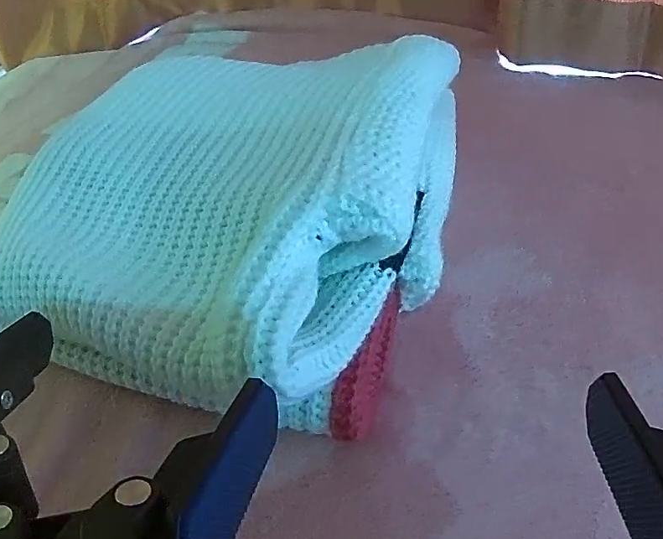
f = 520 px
> For my depth test, please say which of pixel <54, 35> and pixel <288, 334> is the farther object.
A: pixel <288, 334>
B: pixel <54, 35>
B
> Please report the distance between the lens and pixel <329, 129>.
A: 0.124 meters
B: 0.214 meters
B
> Give me the range from the camera to pixel <375, 218>.
A: 0.177 meters
B: 0.254 meters
C: 0.364 meters
D: 0.123 meters
A
> Let me know the depth of pixel <598, 345>.
A: 0.207 meters
B: 0.322 meters
A
